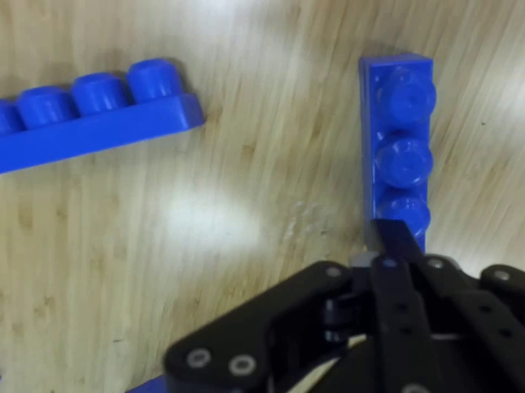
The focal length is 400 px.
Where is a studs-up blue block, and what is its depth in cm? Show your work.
Location: (60, 124)
Endpoints: (72, 84), (89, 153)
Span in pixels = sqrt((89 - 72)^2 + (153 - 84)^2) = 71 px
Physical span ≈ 3.6 cm
Depth = focal length * physical span / span in pixels = 400 * 3.6 / 71 = 20.3 cm
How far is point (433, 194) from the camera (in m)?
0.265
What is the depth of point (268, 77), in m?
0.233
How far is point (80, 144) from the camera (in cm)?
21.5
